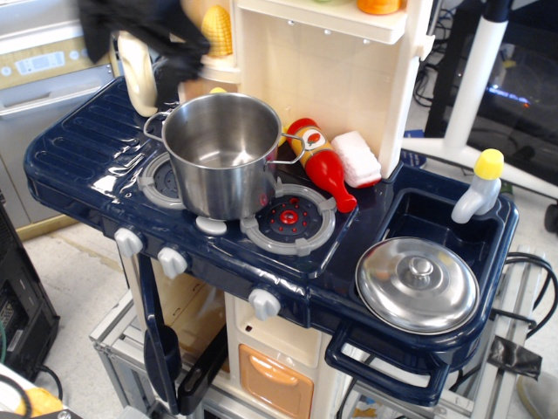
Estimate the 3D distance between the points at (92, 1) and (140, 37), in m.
0.034
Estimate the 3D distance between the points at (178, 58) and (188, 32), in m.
0.017
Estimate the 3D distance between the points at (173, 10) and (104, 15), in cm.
5.1
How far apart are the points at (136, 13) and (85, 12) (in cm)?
4.2
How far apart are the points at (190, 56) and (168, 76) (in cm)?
2.0
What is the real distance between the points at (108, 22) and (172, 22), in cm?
6.2
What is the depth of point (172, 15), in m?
0.315
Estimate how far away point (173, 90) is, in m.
0.338
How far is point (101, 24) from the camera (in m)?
0.339
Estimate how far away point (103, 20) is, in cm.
33.7
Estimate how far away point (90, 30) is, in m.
0.336
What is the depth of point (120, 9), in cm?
32.8
